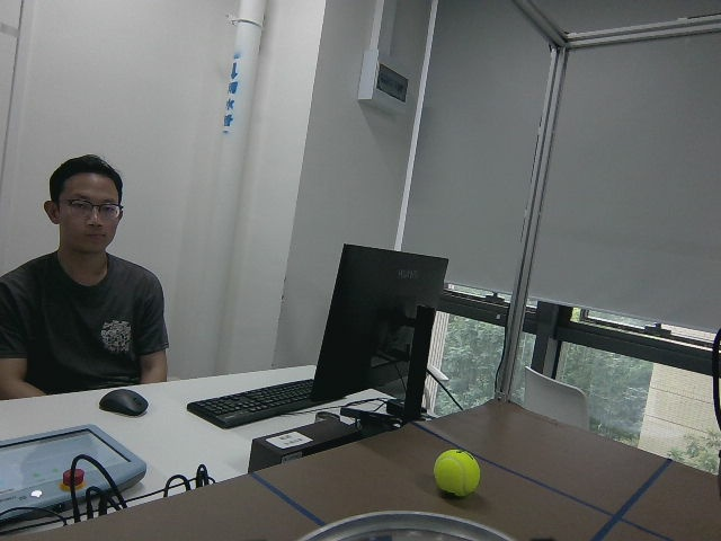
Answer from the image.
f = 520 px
The distance between the camera and the surface at [89, 250] comes out to 1.4 m.
Depth comparison of the surface at [473, 214] and the surface at [28, 280]: the farther is the surface at [473, 214].
The surface at [353, 74] has a depth from the camera of 2.5 m.
How much farther the surface at [83, 124] is than the surface at [65, 176] from the camera: 0.7 m.
The z-distance from the camera to the surface at [145, 142] is 2.3 m.
The surface at [28, 280] lies at a distance from the surface at [65, 176] of about 0.3 m.
The distance separating the surface at [473, 214] and the surface at [89, 250] is roughly 1.8 m.
